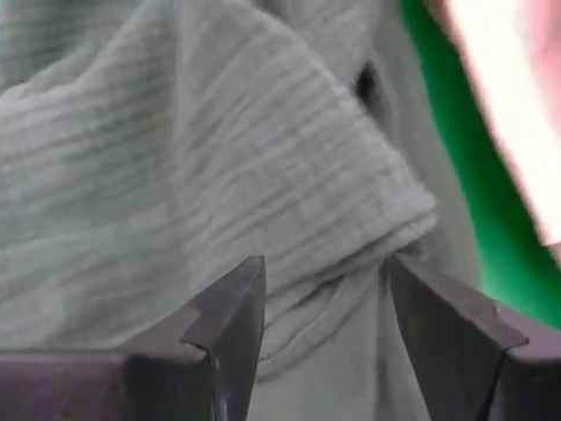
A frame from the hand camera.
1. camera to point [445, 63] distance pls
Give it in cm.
around 22.0 cm
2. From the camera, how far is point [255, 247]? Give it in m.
around 0.138 m
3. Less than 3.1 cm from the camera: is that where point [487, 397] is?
no
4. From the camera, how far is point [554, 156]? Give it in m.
around 0.163 m
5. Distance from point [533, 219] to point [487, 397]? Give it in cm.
around 17.8 cm
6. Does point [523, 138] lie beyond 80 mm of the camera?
yes
